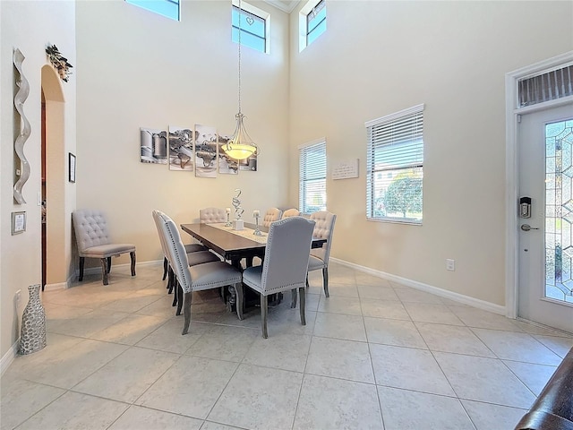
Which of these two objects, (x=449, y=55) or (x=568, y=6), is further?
(x=449, y=55)

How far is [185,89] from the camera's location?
15.3ft

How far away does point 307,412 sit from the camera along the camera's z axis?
1.38 metres

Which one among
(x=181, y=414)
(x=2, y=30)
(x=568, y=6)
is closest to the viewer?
(x=181, y=414)

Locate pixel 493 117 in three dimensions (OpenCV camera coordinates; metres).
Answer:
(2.08, -0.98, 2.58)

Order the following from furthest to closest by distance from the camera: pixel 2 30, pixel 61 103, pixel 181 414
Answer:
pixel 61 103
pixel 2 30
pixel 181 414

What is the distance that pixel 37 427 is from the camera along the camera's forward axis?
1282mm

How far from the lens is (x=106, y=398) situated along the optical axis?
1479 mm

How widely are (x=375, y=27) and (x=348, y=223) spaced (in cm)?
299

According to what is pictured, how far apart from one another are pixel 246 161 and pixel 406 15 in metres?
3.43

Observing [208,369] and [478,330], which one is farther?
[478,330]

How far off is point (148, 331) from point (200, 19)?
5.31 m

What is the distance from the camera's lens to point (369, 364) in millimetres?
1795

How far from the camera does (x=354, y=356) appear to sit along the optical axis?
189cm

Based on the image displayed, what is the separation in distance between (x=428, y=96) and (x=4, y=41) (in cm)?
390

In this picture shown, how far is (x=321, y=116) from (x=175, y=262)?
3.93 metres

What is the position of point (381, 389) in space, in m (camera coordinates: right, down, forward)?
(0.58, 1.06, 1.56)

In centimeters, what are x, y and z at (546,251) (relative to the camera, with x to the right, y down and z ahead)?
(235, 33, 232)

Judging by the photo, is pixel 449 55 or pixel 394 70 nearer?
pixel 449 55

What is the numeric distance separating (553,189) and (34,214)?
14.8 ft

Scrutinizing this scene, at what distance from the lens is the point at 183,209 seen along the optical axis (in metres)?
4.72

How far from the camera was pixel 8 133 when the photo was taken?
5.79 ft

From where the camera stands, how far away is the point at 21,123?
1.91 m
